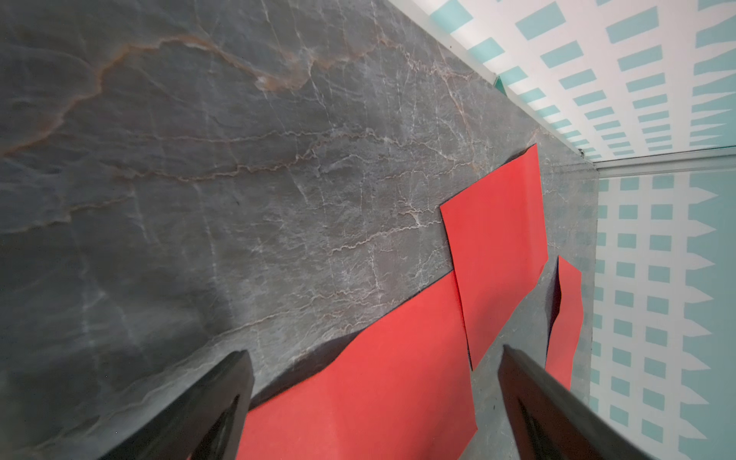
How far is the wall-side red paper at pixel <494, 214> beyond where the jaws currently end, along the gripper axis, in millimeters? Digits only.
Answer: 158
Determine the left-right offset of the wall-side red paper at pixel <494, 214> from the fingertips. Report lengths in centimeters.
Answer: 11.6 to the right
